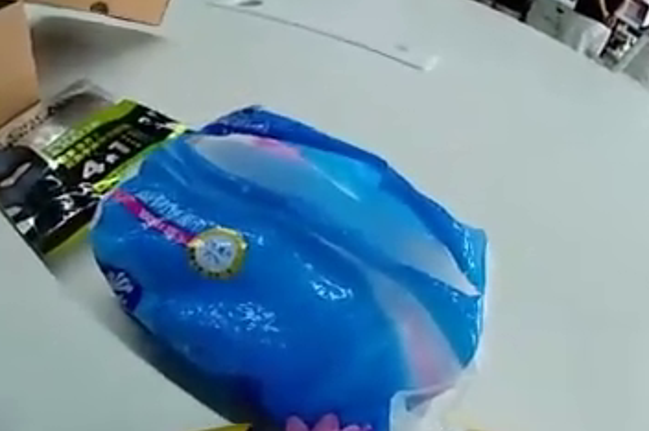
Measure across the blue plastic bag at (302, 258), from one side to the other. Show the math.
Real span ≈ 9.2 cm
Edge pixels: (214, 380), (377, 156)
Apparent span = √((377 − 214)² + (380 − 156)²) = 277 px
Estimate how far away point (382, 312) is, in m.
0.110
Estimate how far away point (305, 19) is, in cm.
40.2
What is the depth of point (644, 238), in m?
0.263
